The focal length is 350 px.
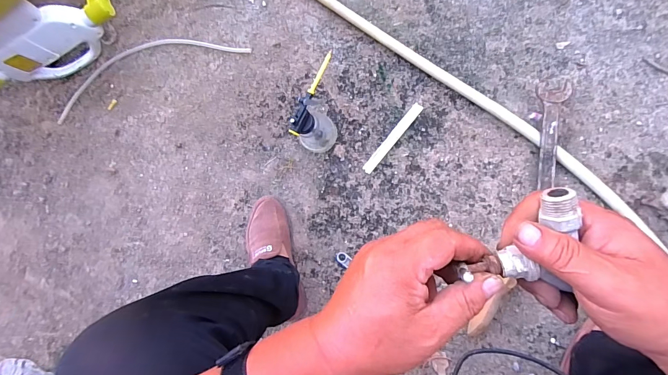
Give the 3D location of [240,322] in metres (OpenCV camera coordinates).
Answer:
(-0.122, 0.176, 0.462)

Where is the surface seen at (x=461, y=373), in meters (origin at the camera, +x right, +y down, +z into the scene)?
(0.243, 0.354, 0.673)

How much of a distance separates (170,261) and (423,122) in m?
0.674

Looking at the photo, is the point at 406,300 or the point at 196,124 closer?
the point at 406,300

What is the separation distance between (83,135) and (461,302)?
38.80 inches

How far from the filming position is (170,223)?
85.8 centimetres

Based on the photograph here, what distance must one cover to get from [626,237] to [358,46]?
0.641 meters

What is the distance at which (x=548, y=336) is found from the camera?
24.79 inches

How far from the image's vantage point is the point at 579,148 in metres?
0.647

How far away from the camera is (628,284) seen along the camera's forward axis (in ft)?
0.642

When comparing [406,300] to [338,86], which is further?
[338,86]

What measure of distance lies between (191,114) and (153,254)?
35.5cm

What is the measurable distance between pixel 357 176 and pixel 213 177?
1.120 feet

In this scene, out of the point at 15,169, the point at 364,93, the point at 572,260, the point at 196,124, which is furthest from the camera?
the point at 15,169

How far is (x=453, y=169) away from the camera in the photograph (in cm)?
70.0

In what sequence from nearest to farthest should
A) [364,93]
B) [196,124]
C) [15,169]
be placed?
[364,93]
[196,124]
[15,169]

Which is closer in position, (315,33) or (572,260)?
(572,260)

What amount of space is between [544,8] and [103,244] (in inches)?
44.46

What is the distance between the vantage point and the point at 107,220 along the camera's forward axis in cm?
90.3

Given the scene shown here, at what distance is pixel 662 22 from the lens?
619mm

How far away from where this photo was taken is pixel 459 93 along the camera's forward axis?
68.7cm

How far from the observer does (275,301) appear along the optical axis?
1.923 ft

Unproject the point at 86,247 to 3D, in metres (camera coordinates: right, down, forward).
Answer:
(-0.649, 0.158, 0.928)
